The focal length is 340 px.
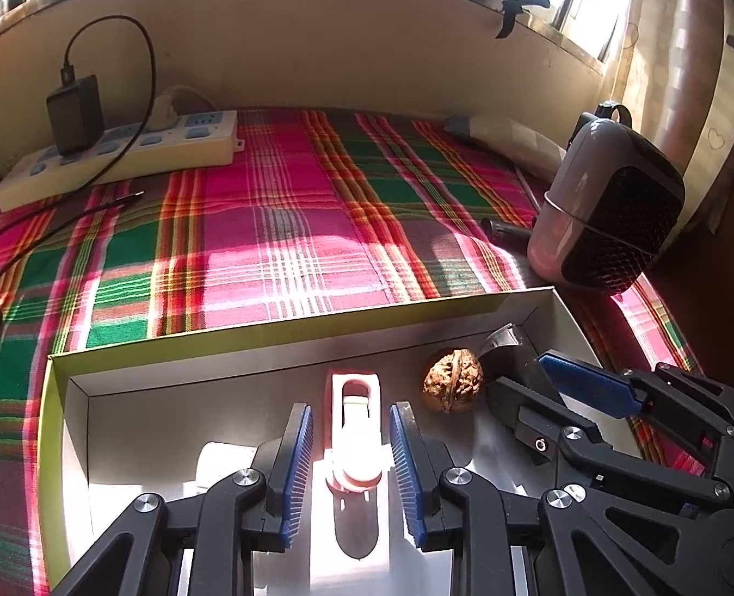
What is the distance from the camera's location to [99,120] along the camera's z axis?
0.665 ft

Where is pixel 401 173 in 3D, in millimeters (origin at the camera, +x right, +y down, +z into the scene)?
(32, -112, 286)

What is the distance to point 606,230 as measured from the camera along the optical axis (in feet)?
0.578

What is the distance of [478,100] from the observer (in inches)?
15.76

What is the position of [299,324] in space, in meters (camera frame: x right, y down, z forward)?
(-0.024, 0.009, 0.120)

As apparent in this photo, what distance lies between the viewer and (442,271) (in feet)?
0.681

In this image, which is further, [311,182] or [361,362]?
[311,182]

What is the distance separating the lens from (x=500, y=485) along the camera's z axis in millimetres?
125

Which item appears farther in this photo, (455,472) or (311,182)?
(311,182)

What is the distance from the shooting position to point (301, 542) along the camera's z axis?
0.315ft

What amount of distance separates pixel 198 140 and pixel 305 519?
262 mm

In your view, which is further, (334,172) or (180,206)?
(334,172)

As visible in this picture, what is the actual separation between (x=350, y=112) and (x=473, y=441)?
14.93 inches

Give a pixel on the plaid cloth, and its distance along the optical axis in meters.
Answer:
(295,251), 0.190 meters

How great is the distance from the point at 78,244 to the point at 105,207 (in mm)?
35

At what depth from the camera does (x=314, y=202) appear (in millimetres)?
229

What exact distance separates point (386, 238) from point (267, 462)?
16.3 cm

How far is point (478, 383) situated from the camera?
0.433ft
